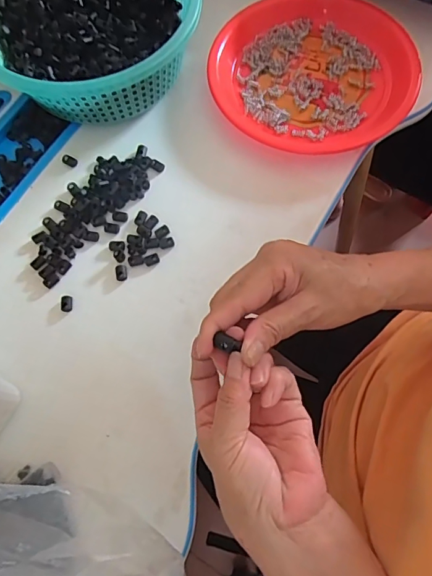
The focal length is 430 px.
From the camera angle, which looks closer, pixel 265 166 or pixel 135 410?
pixel 135 410

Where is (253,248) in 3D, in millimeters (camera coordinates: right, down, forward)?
(38, -40, 435)

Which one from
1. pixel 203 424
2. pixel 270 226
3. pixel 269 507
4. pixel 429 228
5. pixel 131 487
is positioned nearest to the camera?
pixel 269 507

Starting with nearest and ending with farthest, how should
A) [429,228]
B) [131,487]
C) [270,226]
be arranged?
[131,487] → [270,226] → [429,228]

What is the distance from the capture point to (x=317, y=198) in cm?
45.2

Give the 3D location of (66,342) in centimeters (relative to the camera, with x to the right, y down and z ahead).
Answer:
(-14.4, 5.3, 42.9)

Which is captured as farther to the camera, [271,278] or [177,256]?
[177,256]

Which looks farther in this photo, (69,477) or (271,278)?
(69,477)

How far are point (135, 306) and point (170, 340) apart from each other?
4.9cm

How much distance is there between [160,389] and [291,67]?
395 millimetres

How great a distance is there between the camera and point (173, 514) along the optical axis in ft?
1.226

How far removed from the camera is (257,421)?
0.286m

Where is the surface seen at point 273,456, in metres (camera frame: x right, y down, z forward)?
(0.035, 0.103, 0.267)

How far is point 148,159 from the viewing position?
480 mm

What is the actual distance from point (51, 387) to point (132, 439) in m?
0.092

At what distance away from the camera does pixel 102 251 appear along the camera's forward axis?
45.1cm

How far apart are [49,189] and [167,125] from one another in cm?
15.1

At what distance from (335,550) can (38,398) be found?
0.289m

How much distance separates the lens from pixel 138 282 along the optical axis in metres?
0.438

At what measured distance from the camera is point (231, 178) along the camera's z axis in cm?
46.3

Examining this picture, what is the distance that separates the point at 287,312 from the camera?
0.886 feet

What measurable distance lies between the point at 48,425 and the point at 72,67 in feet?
1.267

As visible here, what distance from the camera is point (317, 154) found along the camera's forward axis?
44.2cm
